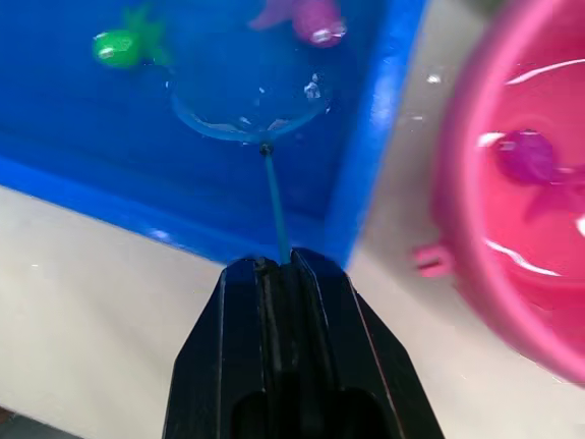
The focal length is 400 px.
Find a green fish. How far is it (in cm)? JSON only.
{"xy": [122, 48], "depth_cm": 16.9}
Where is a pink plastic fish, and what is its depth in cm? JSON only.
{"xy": [318, 24], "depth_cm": 14.5}
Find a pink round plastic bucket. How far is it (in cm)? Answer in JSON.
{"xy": [511, 244], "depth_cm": 16.4}
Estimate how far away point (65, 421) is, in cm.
25.4
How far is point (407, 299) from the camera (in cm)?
18.1
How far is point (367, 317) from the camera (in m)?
0.067
